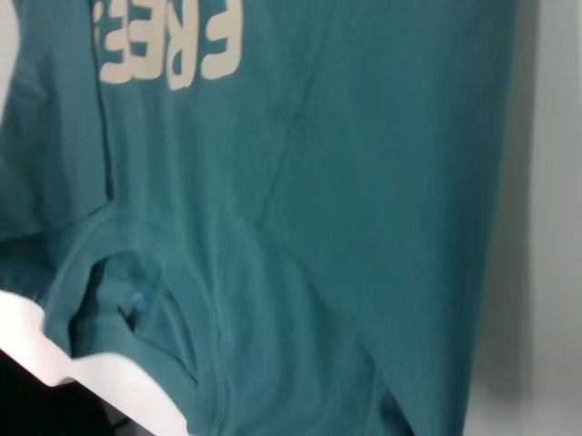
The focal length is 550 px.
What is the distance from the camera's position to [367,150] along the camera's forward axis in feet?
0.744

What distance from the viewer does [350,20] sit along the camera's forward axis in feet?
0.756

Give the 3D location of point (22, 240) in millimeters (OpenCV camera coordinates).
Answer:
(-229, 16, 465)

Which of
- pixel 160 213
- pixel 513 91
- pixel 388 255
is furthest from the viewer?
pixel 160 213

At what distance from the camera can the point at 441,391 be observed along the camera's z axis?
209mm

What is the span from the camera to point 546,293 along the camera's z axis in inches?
7.32

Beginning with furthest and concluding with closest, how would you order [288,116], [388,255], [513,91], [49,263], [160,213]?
[49,263]
[160,213]
[288,116]
[388,255]
[513,91]

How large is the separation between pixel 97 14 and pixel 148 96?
0.316 ft

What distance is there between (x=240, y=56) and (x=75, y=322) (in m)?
0.261

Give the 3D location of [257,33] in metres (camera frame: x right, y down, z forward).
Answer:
(-0.019, -0.092, 0.273)

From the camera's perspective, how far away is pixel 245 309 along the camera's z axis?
0.936 feet

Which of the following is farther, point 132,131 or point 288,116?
point 132,131

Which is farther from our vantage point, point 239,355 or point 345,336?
point 239,355

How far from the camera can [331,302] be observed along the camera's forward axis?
24.6cm

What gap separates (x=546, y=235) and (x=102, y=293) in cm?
31.3

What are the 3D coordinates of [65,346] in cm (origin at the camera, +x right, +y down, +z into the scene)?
(-17.7, 9.7, 42.7)

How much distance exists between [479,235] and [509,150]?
3.1 cm

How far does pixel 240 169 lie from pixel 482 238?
0.134m

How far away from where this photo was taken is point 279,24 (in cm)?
26.2

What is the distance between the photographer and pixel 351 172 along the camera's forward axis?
0.768 feet

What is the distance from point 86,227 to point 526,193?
322 millimetres

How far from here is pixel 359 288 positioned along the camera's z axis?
23.5 centimetres

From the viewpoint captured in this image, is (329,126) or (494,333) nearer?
(494,333)
